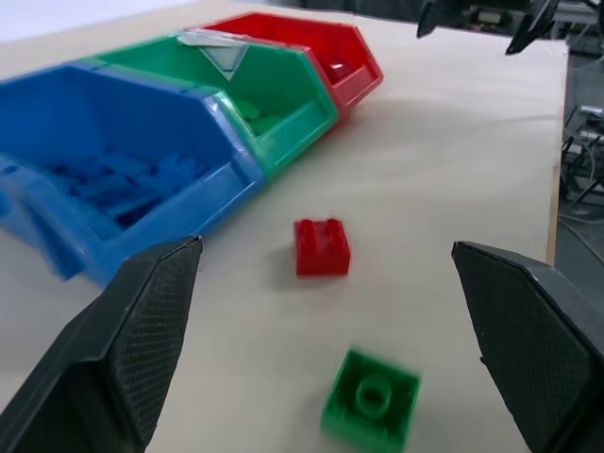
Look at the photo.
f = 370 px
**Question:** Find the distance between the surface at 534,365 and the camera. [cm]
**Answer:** About 6.8 centimetres

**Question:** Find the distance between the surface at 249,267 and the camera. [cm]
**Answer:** About 22.8 centimetres

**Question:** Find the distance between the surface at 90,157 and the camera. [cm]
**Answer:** About 28.8 centimetres

